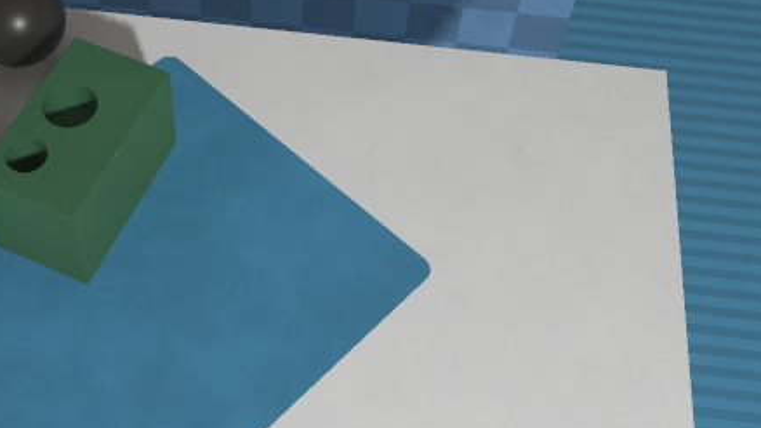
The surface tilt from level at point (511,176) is 0°.
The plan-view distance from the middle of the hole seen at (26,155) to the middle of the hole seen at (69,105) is 0.043 m.
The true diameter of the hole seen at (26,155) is 0.025 m.
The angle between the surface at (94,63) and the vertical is 90°.
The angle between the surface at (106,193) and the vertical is 0°.
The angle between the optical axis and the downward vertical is 33°.
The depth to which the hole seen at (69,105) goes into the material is 0.024 m.
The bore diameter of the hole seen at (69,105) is 0.033 m.
